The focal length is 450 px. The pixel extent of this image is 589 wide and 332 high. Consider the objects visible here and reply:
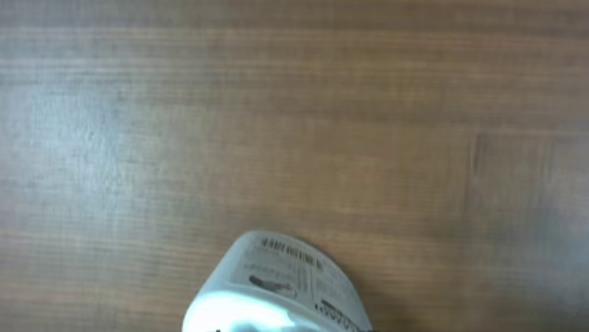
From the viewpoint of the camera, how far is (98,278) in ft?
0.66

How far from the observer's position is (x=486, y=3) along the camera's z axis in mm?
217

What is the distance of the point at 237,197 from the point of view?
20.6cm

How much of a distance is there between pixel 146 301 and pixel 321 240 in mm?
85

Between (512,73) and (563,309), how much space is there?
0.377 ft

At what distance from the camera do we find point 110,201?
0.20 meters

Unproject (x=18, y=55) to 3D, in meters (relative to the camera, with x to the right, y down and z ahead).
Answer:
(-0.127, -0.050, 0.208)

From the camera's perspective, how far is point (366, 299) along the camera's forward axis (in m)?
0.20

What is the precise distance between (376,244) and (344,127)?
0.06m

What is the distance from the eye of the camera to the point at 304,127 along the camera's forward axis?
8.25 inches

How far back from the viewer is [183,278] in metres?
0.20

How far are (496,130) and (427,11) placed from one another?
0.07 m

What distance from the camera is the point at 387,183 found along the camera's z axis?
20.9 centimetres

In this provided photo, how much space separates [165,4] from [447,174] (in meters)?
0.15

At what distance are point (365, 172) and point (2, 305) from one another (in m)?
0.18

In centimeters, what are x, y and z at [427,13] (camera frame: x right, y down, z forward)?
(6.3, -7.2, 21.6)

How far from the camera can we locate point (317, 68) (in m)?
0.21

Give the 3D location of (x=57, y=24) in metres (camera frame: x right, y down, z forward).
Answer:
(-0.109, -0.065, 0.210)
